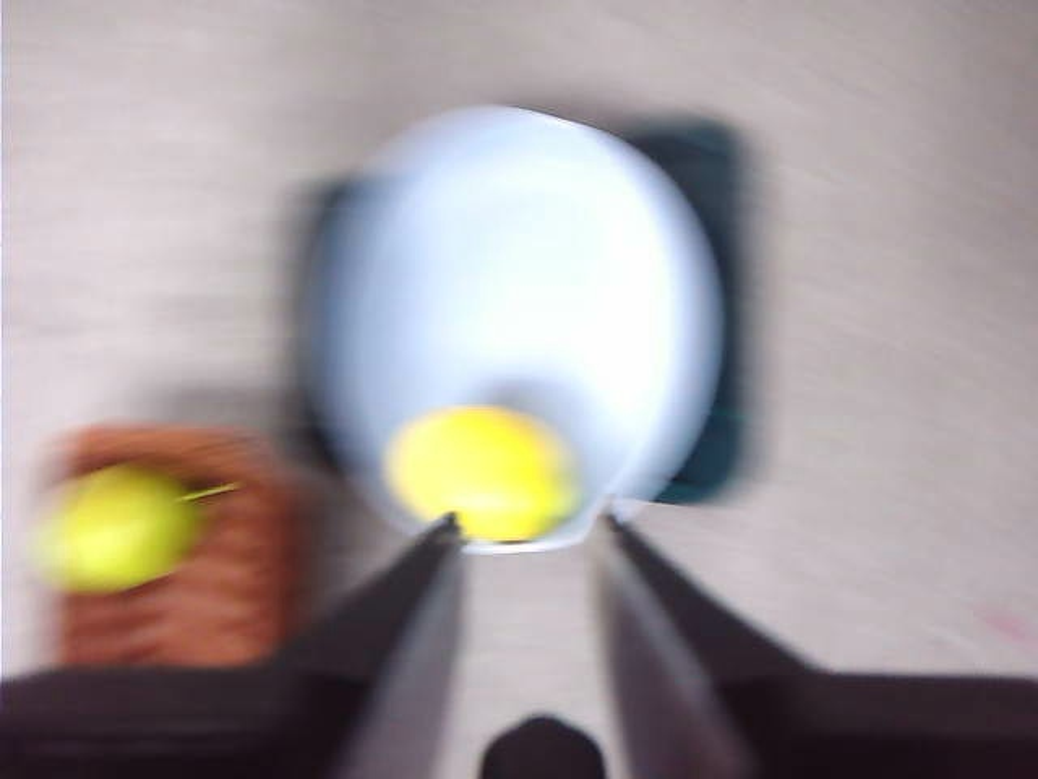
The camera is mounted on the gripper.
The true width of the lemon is six centimetres.
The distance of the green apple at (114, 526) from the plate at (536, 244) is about twenty-eight centimetres.
